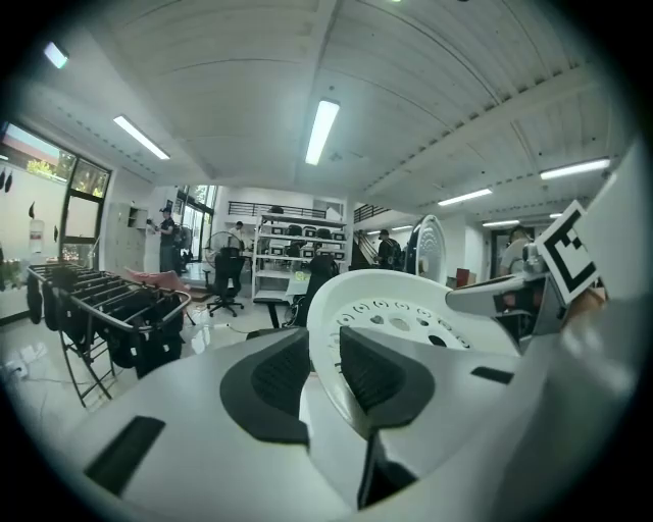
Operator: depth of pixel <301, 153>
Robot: About 233.4 centimetres
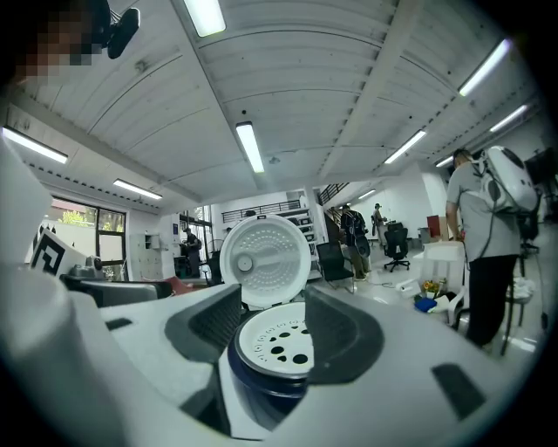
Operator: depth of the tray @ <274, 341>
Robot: About 23.3 centimetres
